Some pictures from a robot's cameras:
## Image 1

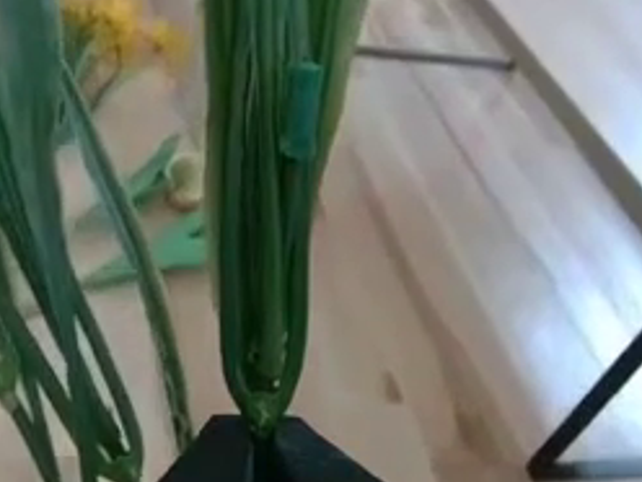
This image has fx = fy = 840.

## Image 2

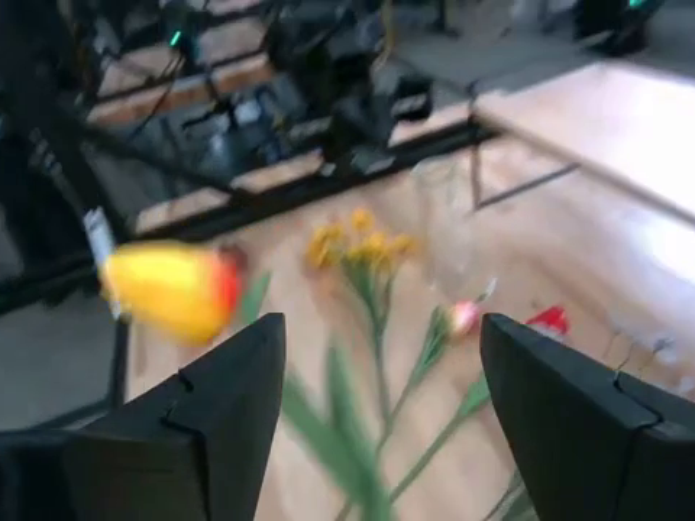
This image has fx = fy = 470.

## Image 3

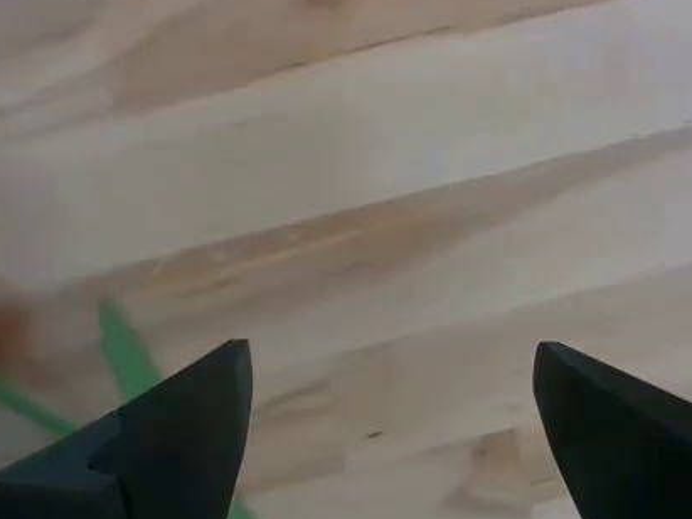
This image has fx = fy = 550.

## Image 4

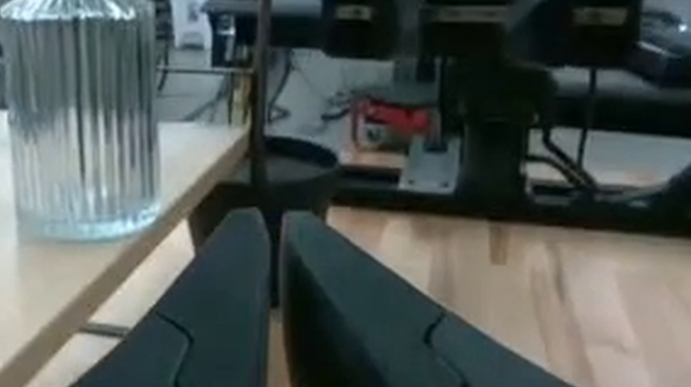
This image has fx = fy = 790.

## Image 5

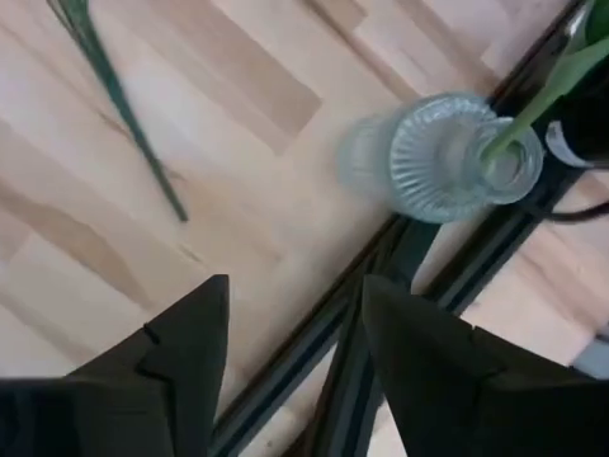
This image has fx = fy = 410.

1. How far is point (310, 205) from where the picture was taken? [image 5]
Somewhere near 11.3 inches.
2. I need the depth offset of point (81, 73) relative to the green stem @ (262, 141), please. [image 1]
About 18.3 inches.
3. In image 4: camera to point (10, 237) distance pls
About 12.2 inches.
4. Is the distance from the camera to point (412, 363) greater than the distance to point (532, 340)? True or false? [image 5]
False
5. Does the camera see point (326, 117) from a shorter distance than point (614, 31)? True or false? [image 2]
True
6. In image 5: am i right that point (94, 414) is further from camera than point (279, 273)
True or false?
False
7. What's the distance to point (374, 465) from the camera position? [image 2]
15.9 inches.
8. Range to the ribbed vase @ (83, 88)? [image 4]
Around 11.4 inches.
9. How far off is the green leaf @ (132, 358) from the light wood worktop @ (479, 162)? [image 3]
About 5.0 inches, straight-line.
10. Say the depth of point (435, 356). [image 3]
Its depth is about 7.3 inches.
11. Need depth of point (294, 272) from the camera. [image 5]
About 11.5 inches from the camera.
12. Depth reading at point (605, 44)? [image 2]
127.2 inches, roughly.
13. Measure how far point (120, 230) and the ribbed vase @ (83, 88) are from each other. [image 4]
Around 2.4 inches.
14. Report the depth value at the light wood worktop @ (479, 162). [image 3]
The light wood worktop @ (479, 162) sits about 6.8 inches away.
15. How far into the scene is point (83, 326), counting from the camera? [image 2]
Roughly 79.3 inches.
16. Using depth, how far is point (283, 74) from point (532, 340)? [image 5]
Straight line: 10.7 inches.
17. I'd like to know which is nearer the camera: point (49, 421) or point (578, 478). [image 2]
That would be point (578, 478).
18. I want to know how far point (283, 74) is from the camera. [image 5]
About 10.7 inches from the camera.
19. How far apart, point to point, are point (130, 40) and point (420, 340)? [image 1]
It's about 11.7 inches.
